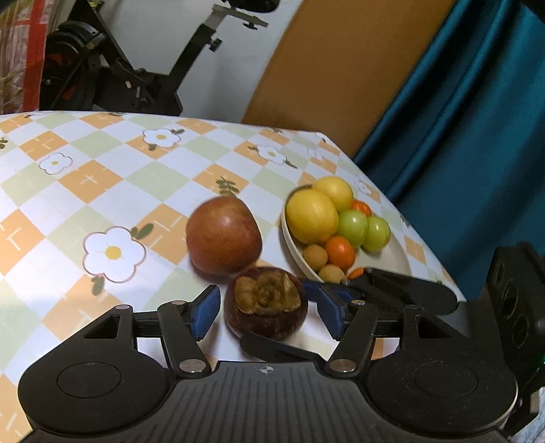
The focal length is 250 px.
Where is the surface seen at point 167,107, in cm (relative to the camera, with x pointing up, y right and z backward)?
(46.8, -38.2, -84.3)

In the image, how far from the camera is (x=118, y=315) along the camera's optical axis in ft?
0.264

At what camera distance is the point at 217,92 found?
1050mm

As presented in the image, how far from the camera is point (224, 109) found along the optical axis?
112.0 centimetres

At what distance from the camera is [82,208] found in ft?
0.618

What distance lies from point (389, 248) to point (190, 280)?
0.898ft

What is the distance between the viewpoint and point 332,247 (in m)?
0.248

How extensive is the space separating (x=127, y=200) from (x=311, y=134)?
47.3cm

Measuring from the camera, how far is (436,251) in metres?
0.473

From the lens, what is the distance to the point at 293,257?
0.242 metres

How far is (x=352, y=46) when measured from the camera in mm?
441

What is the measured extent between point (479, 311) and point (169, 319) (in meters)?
0.187

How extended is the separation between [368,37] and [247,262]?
1.861ft

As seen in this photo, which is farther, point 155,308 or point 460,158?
point 460,158

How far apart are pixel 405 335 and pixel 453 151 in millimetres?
530

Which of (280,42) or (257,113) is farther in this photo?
(257,113)

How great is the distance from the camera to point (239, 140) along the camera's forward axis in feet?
1.292

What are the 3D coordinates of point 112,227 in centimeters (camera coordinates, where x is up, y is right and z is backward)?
(0.2, -13.5, -19.3)

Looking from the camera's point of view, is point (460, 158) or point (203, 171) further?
point (460, 158)

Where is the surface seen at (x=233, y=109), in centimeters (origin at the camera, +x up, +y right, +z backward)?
(58.1, -16.6, -112.3)

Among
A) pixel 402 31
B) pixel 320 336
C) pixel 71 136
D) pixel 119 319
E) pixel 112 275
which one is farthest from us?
pixel 402 31

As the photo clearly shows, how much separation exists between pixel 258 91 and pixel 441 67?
487mm

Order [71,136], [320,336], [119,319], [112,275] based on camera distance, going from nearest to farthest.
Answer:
[119,319], [112,275], [320,336], [71,136]
